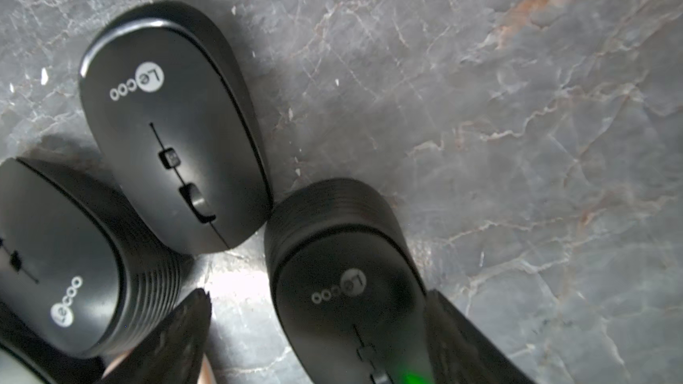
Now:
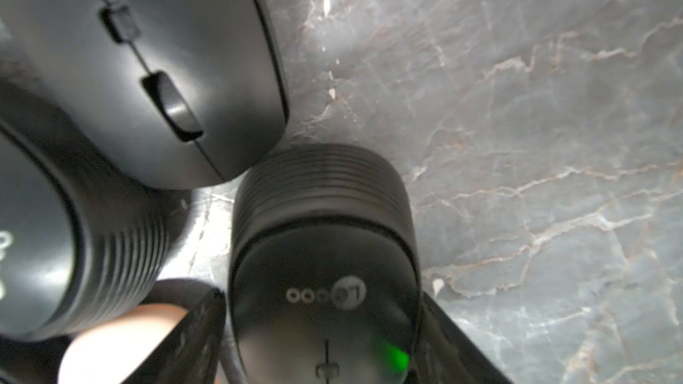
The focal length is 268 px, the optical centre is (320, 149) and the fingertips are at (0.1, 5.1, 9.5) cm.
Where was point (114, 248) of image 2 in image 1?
[145, 289]
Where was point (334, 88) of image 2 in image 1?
[299, 168]
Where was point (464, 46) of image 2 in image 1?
[390, 135]
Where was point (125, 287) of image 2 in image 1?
[150, 319]
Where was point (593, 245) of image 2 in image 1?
[523, 286]
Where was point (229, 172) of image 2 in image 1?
[232, 242]
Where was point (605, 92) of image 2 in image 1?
[504, 162]
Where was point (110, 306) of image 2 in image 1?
[138, 332]
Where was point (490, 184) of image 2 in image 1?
[426, 235]
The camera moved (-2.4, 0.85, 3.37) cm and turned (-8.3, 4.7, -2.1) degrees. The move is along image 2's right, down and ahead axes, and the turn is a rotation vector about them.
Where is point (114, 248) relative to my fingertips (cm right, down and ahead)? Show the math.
Match in image 1: (145, 289)
Lens distortion: small
With the camera's turn undone = (145, 289) rotated by (8.3, -4.7, 2.1) degrees = (120, 243)
Shift in x = 120 - 114 = 6 px, too small to triangulate
Estimated depth ≈ 7.5 cm
Right of the camera ≈ -5.8 cm
Down from the camera ≈ 2.6 cm
From the fingertips = (right, down, depth) - fingertips = (-5.8, 2.6, 7.5) - (0.1, 5.1, 9.5) = (-5.9, -2.5, -2.0) cm
Would closing now pinch that exact spot? no
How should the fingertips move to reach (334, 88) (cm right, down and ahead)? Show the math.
Match in image 1: (299, 168)
Lens distortion: small
With the camera's turn undone = (299, 168) rotated by (8.3, -4.7, 2.1) degrees = (277, 128)
Shift in x = 277 - 334 = -57 px
Pixels from centre = 277 - 320 = -43 px
Depth = (focal length × move right - pixels from centre × move ahead) / shift = (268 × (-2.4) - (-43) × 3.37) / (-57) = (-643.2 - (-144.91)) / (-57) = -498.29 / (-57) = 8.7 cm
Right of the camera = (x - centre x) × depth / focal length = (334 - 320) × 8.7 / 268 = 0.5 cm
Down from the camera = (y - centre y) × depth / focal length = (88 - 149) × 8.7 / 268 = -2.0 cm
From the fingertips = (right, down, depth) - fingertips = (0.5, -2.0, 8.7) - (0.1, 5.1, 9.5) = (0.4, -7.1, -0.8) cm
Would closing now pinch that exact spot? no
